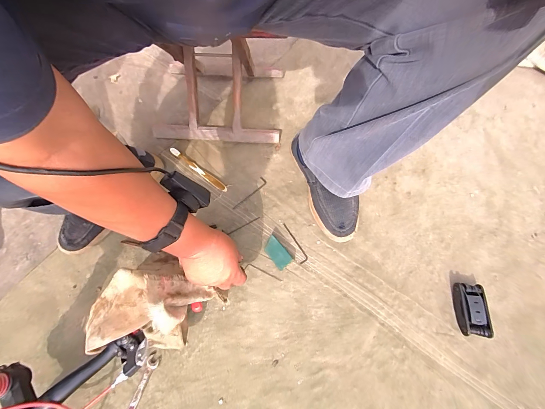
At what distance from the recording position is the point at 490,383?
1.372 ft

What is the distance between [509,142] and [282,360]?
2.336 ft

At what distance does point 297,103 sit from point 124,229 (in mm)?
567

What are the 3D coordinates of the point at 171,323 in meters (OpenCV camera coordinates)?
(-0.146, 0.171, 0.376)

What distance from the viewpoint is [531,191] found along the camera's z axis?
1.858 feet

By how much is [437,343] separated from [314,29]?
0.528m

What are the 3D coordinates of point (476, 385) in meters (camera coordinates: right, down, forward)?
(0.327, 0.289, 0.418)

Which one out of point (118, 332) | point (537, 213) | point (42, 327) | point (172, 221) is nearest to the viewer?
point (172, 221)

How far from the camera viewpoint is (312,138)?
46.9 cm

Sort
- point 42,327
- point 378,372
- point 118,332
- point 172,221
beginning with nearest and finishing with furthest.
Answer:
point 172,221 < point 118,332 < point 378,372 < point 42,327

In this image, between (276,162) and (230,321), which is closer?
(230,321)

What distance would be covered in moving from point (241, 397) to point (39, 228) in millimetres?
549

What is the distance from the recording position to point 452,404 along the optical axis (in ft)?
1.354

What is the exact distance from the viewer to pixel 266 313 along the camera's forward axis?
48.6cm

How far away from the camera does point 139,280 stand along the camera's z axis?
0.415 meters

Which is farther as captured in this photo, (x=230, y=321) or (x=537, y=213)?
(x=537, y=213)

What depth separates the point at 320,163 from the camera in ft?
1.633

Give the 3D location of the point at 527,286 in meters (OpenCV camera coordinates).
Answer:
(0.460, 0.147, 0.470)

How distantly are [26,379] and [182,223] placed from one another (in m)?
0.370

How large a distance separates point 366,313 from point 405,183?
30.5 cm

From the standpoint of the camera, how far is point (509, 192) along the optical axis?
558mm

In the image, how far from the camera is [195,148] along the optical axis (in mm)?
661

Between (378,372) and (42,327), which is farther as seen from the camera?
(42,327)
